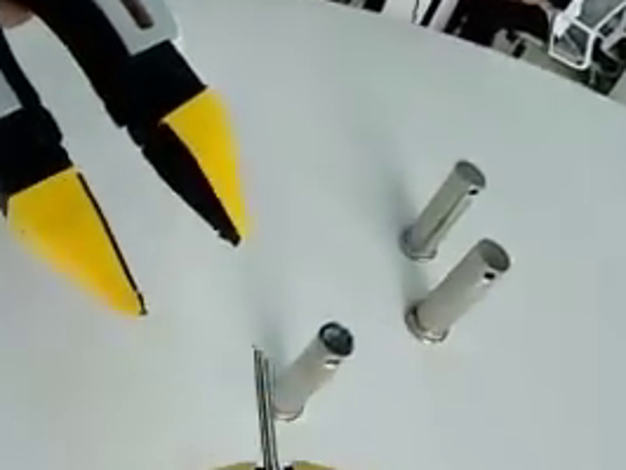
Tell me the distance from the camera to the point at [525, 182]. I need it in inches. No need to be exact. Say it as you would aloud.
Sixteen inches.

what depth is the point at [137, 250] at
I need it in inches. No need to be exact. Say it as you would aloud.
Nine inches.

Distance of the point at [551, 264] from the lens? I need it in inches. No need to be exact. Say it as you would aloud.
Thirteen inches.

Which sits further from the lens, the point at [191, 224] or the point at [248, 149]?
The point at [248, 149].

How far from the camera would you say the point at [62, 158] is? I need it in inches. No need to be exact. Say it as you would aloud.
Five inches.

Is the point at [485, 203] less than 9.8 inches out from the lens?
No.

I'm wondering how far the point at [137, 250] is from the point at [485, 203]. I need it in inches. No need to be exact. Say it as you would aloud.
Ten inches.

